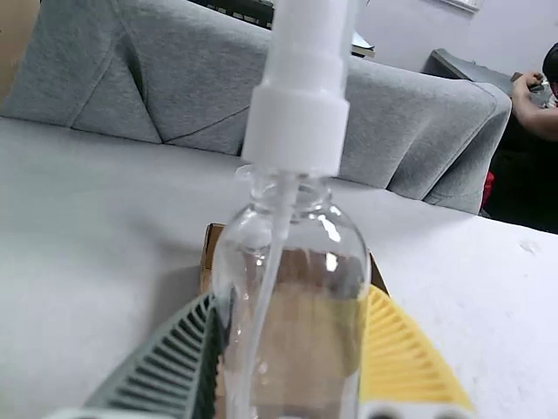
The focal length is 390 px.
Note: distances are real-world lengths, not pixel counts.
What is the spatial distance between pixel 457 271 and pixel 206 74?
0.327m

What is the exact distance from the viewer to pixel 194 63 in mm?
366

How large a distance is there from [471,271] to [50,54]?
1.530ft

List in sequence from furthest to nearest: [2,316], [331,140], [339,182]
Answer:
[339,182], [2,316], [331,140]

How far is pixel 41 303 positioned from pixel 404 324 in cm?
27.1

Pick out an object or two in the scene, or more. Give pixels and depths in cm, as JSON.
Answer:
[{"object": "bottle", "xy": [288, 297], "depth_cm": 9.0}, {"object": "sofa", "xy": [131, 78], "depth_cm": 38.0}]

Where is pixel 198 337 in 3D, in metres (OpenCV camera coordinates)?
(-0.019, 0.030, 0.094)

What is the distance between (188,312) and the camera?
101 mm

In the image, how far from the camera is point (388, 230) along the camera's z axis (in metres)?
0.445

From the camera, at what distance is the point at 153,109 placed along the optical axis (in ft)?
1.364

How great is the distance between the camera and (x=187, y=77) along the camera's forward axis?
379mm

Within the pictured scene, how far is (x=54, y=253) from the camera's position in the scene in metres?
0.313

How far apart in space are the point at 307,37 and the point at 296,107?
0.013 metres

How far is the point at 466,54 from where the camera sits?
2.208m

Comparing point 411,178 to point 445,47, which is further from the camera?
point 445,47

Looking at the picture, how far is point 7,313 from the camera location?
0.874 ft

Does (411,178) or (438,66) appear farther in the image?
(438,66)

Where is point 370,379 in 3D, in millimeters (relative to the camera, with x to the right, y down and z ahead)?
(19, 36, 85)
